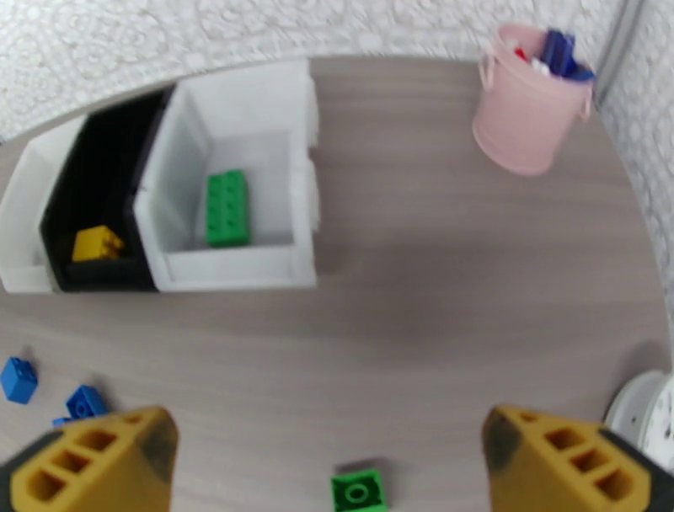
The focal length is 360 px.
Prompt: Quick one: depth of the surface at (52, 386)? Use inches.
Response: 9.4 in, roughly.

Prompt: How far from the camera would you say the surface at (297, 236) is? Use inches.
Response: The camera is 8.5 in from the surface at (297, 236).

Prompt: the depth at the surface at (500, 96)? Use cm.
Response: I'd estimate 24.1 cm.

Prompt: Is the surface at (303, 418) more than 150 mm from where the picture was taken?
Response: yep

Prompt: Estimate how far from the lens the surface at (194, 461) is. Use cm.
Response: It's about 21.1 cm away.

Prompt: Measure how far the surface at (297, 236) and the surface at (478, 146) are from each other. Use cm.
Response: The distance is about 20.5 cm.

